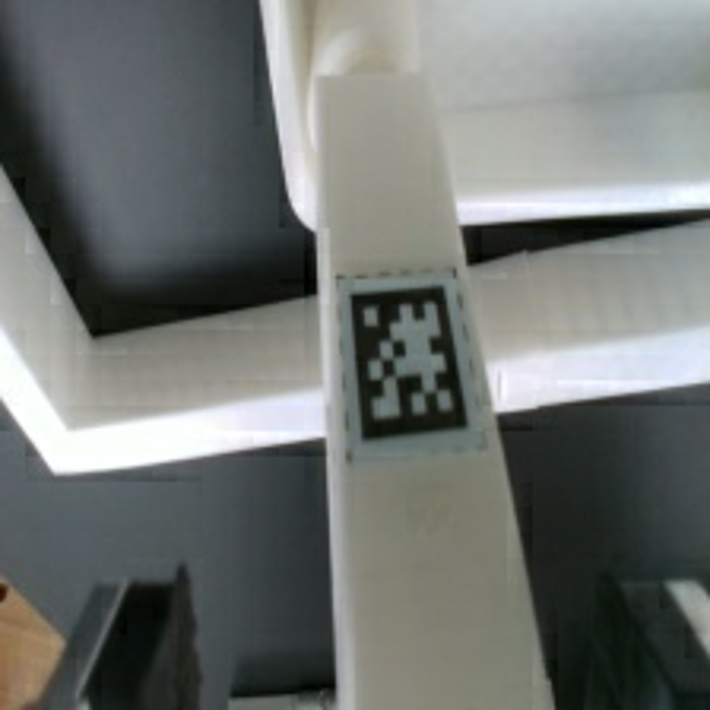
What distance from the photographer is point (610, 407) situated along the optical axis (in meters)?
0.257

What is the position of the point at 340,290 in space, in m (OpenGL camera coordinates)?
(-0.004, 0.007, -0.101)

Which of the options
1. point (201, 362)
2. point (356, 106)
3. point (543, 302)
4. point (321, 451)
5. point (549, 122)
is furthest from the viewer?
point (321, 451)

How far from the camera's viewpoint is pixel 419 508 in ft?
0.277

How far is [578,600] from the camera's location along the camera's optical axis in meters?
0.361

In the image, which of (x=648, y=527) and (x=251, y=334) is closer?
(x=251, y=334)

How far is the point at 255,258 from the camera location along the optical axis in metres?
0.215

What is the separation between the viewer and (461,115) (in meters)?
0.176

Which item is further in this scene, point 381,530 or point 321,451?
point 321,451

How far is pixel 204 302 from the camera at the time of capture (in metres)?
0.228

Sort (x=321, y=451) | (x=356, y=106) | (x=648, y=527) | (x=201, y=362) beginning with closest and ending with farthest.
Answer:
(x=356, y=106)
(x=201, y=362)
(x=321, y=451)
(x=648, y=527)

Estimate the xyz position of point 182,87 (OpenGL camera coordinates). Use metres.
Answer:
(-0.063, 0.052, -0.178)

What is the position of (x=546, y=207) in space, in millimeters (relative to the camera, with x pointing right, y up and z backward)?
(58, 25, -157)

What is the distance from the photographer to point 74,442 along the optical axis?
0.734 feet

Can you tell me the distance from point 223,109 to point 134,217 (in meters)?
0.053

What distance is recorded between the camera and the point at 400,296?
10.1 centimetres

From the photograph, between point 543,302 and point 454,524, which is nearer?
point 454,524

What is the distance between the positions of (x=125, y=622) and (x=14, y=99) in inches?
6.21

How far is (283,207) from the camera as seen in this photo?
0.663ft

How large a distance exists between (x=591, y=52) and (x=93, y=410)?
0.214m

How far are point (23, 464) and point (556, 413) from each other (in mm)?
303

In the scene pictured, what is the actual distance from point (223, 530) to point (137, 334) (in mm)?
117

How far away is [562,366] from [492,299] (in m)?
0.030
